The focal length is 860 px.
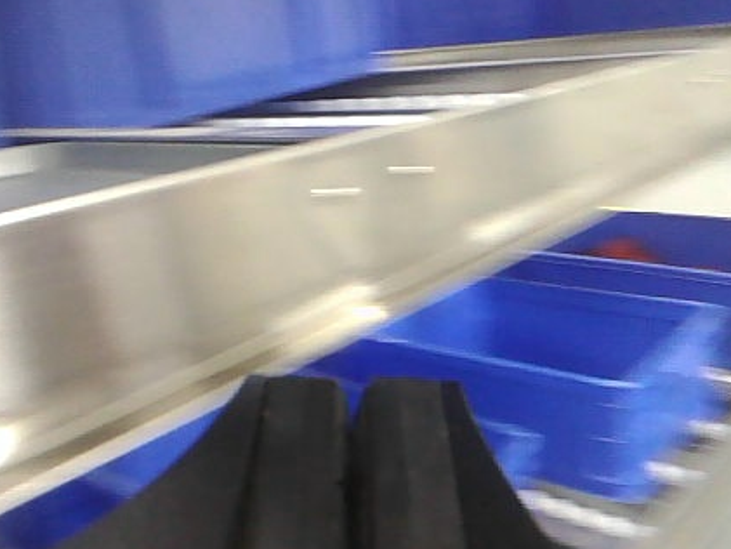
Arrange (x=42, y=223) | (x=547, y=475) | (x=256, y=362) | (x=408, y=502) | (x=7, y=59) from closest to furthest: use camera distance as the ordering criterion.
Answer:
(x=408, y=502), (x=42, y=223), (x=256, y=362), (x=7, y=59), (x=547, y=475)

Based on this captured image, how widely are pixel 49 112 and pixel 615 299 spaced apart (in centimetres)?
70.8

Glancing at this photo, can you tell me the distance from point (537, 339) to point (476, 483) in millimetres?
1098

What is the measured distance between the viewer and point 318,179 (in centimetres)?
38.6

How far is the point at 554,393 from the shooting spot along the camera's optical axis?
0.925m

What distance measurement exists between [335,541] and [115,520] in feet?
0.070

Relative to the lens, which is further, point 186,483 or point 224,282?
point 224,282

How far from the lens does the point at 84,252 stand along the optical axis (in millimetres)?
294

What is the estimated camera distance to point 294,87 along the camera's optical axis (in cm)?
84.4

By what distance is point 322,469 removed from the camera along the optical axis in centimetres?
9.6

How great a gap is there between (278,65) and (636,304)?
0.541 metres

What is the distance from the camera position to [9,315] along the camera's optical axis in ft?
0.900

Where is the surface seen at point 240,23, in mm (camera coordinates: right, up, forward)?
(-115, 231, 779)

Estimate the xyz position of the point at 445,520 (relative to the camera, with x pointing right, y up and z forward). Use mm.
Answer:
(8, -25, 87)

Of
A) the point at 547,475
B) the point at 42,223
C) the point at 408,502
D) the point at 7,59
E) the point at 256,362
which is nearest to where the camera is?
the point at 408,502

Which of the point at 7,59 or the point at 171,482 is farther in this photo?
the point at 7,59

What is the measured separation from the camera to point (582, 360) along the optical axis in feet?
3.699

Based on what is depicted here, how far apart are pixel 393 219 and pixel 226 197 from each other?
11.6 centimetres

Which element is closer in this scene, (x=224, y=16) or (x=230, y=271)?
(x=230, y=271)

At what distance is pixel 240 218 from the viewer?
1.147 ft

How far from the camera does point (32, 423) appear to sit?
0.288 meters

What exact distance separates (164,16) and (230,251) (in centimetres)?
43.3

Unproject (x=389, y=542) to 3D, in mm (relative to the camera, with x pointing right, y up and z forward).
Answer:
(2, -26, 83)
